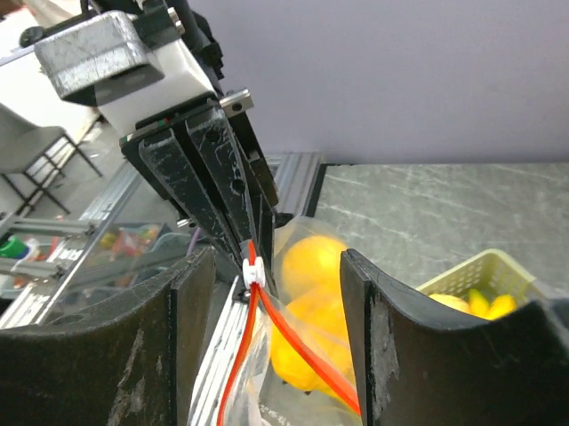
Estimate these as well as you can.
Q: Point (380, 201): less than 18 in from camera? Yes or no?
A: no
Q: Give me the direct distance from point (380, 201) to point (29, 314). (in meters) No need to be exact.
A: Somewhere around 0.75 m.
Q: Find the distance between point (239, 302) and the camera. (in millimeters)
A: Roughly 609 mm from the viewpoint.
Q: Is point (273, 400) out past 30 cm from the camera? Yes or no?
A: yes
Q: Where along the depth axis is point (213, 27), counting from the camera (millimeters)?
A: Its depth is about 647 mm.
